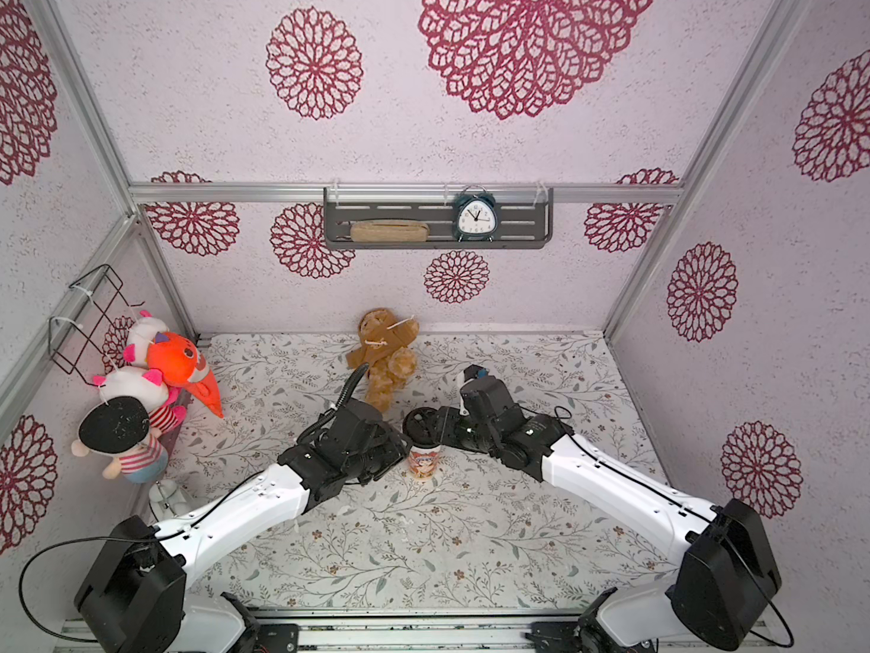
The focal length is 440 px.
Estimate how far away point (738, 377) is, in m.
0.843
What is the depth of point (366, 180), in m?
0.941
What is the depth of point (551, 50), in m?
0.768
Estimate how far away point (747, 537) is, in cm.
43.5
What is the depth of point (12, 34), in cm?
67.1
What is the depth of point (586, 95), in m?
0.821
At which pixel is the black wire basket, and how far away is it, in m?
(80, 348), 0.766 m
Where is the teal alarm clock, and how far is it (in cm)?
(475, 213), 91.5 cm
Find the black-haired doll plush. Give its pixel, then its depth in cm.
(121, 427), 78.0 cm
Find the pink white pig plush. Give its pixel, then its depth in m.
(134, 379), 0.858 m
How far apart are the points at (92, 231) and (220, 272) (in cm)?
30.1
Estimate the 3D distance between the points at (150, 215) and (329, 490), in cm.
79.5
